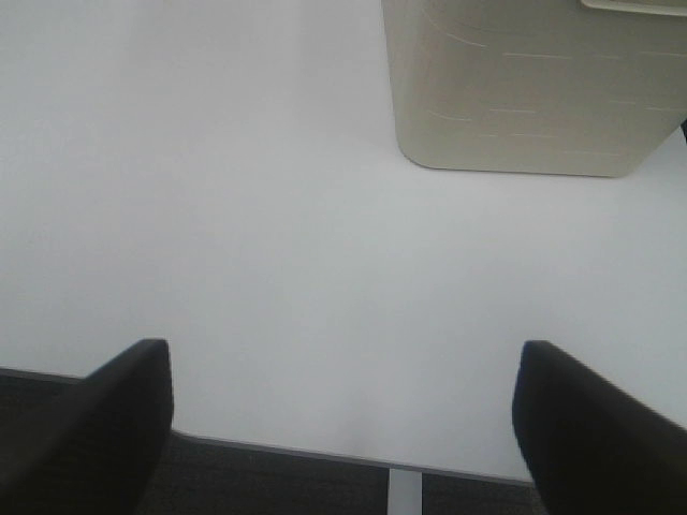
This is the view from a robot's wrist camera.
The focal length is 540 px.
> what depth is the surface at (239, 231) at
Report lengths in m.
0.412 meters
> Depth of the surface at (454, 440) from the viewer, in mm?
342 millimeters
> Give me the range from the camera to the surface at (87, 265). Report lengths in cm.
38.6 centimeters
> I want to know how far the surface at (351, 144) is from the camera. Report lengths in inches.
18.4 inches
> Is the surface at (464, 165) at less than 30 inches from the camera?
Yes
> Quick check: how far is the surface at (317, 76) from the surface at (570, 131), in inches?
9.1 inches
